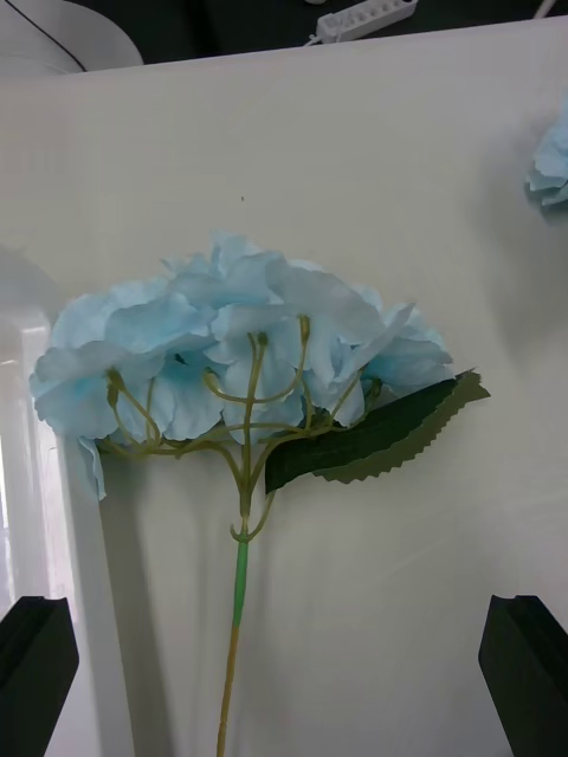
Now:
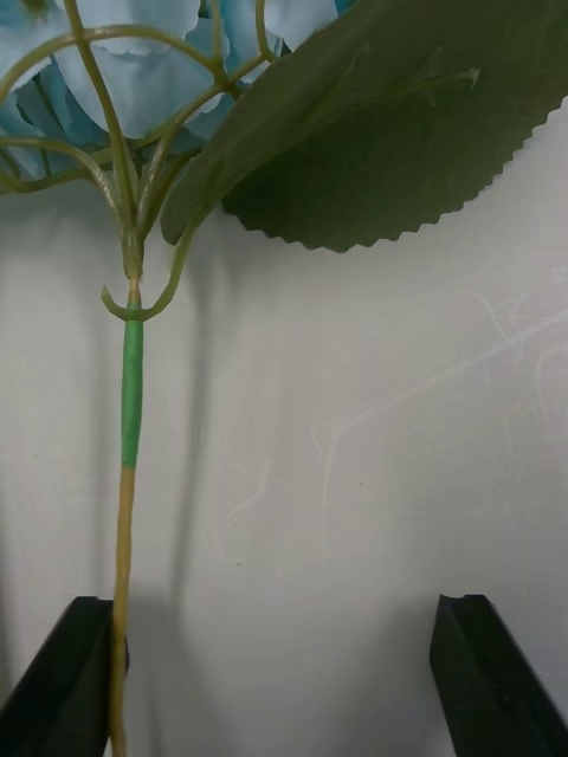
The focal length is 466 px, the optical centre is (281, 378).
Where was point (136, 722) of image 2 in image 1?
out of view
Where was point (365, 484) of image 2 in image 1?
[368, 627]
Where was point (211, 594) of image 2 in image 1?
[285, 696]
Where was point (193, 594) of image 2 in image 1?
[275, 697]
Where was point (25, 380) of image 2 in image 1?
[168, 567]
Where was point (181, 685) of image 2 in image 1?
[270, 752]
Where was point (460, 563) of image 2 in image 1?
[419, 672]
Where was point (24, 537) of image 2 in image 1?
[173, 667]
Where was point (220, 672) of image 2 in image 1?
[292, 743]
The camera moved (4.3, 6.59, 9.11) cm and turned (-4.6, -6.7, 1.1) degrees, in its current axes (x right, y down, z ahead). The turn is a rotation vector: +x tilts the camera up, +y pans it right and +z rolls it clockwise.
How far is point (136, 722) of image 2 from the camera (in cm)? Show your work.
Match in image 1: out of view, so can't triangulate
Depth by eye ≈ 10.2 cm
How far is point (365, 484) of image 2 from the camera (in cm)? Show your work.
Match in image 1: (368, 627)
Lens distortion: small
Without the rotation = (368, 627) rotated by (4.6, 6.7, -1.1) degrees = (426, 585)
Disparity in y = 585 - 484 = 101 px
Pixels from centre = 585 - 378 = 207 px
Depth = (focal length × move down - pixels from centre × move ahead) / disparity = (466 × 6.59 - 207 × 9.11) / 101 = (3070.94 - 1885.77) / 101 = 1185.17 / 101 = 11.7 cm
